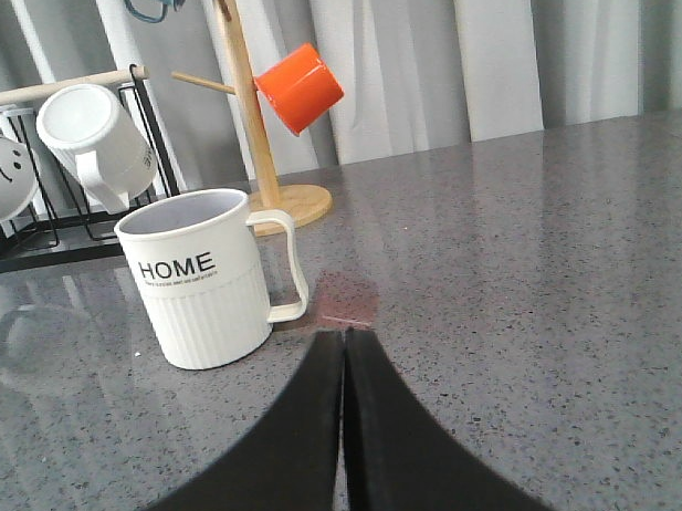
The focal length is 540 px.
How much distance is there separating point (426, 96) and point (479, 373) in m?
0.51

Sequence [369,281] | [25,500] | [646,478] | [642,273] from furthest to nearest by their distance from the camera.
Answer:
1. [369,281]
2. [642,273]
3. [25,500]
4. [646,478]

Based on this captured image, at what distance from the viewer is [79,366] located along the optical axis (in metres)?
0.38

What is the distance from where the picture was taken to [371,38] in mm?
675

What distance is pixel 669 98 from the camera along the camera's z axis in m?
0.72

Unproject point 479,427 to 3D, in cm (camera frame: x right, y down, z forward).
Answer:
(6.6, 8.2, 26.5)

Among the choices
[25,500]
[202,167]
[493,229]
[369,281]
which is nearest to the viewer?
[25,500]

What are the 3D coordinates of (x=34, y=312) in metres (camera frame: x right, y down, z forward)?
(-0.268, 0.050, 0.482)

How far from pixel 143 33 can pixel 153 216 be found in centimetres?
44.9

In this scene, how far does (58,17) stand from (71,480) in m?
0.66

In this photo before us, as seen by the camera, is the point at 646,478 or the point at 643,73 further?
the point at 643,73

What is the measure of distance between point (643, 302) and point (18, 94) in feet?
2.01

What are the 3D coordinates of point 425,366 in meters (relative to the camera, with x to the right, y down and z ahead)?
(0.048, 0.064, 0.315)

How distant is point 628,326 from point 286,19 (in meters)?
0.56

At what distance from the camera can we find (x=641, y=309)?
33.1 cm

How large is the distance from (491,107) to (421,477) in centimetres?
71.5

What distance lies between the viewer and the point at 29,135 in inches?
24.77

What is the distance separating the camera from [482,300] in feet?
1.21

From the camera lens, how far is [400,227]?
51.3 cm

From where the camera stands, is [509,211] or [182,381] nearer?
[182,381]

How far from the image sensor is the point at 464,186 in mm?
583

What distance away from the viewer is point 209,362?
34.9cm

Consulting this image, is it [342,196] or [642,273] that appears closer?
[642,273]
